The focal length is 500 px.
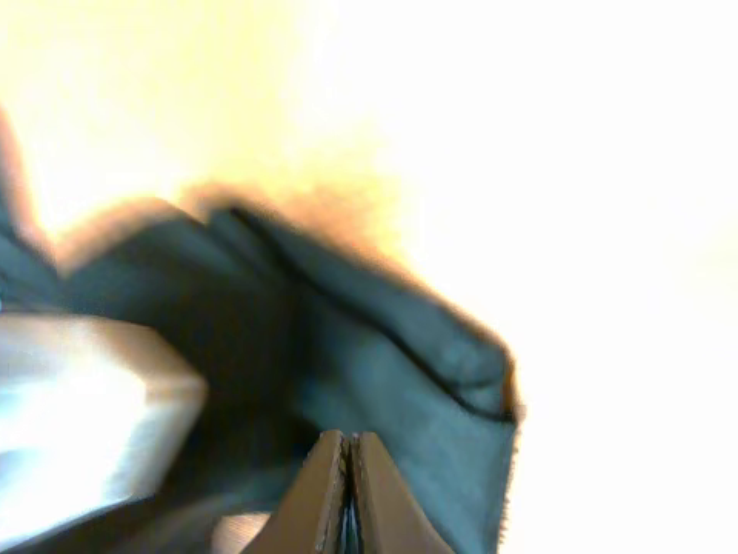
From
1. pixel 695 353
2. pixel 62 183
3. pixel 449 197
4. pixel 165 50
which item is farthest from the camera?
pixel 62 183

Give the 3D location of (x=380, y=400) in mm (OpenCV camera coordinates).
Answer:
(5, 60, 243)

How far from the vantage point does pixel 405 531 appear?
0.190 ft

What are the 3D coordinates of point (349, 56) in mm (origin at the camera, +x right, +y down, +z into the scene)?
(-9, -99, 223)

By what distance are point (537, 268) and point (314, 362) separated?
123mm

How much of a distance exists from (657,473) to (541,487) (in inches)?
1.90

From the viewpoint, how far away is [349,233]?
0.247 metres

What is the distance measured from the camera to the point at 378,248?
0.790ft

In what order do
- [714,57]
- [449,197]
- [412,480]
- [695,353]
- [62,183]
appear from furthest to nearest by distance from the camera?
[62,183], [412,480], [449,197], [695,353], [714,57]

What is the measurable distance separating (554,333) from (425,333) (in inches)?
2.20

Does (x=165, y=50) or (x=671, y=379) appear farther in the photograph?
(x=165, y=50)

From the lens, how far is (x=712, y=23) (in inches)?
6.10

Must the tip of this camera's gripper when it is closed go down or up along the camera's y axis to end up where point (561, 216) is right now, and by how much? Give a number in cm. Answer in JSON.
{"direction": "up", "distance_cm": 5.8}

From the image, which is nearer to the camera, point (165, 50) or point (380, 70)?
point (380, 70)

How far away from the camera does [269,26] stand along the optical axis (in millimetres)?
242

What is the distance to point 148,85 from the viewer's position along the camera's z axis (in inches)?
11.87

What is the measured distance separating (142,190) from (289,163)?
0.135 meters

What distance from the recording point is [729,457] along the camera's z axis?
0.183 meters

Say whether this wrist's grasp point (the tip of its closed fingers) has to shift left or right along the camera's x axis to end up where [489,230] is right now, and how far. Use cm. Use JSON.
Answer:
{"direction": "right", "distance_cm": 5.4}

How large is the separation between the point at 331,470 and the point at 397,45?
0.187 m

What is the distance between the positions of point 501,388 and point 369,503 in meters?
0.168

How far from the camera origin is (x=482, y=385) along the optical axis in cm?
22.1

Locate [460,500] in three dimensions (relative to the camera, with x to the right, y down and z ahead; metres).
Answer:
(0.042, 0.103, 0.231)

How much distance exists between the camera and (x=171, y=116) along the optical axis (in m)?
0.297

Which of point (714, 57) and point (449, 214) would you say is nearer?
point (714, 57)

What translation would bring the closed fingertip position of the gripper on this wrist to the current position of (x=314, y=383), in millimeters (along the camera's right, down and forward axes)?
(-25, 22, 167)

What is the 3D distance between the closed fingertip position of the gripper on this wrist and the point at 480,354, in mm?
136
